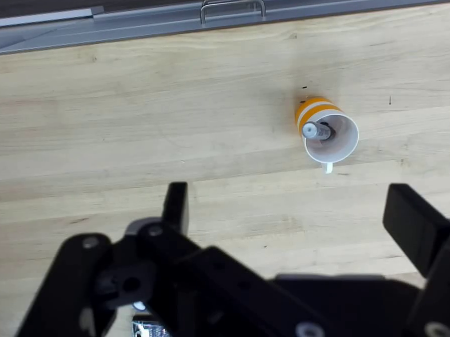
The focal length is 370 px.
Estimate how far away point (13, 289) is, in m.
0.708
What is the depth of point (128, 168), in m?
0.595
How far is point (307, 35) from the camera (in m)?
0.508
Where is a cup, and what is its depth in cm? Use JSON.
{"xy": [339, 150], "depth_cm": 51.5}
